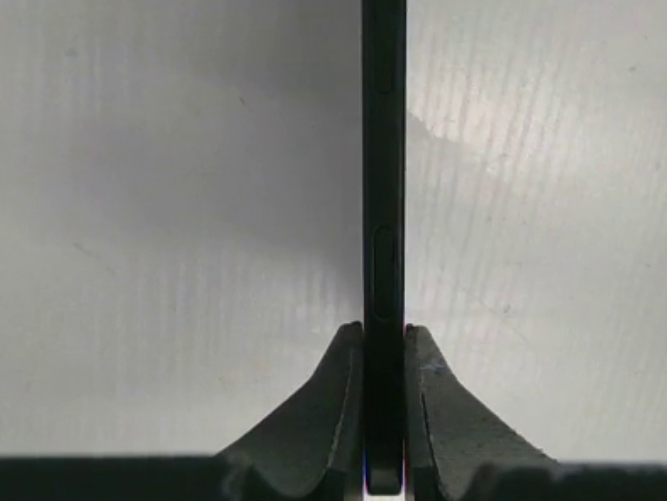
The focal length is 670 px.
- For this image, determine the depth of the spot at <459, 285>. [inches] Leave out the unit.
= 7.9
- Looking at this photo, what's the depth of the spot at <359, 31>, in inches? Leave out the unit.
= 7.0
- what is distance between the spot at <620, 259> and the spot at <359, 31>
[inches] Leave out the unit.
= 4.2
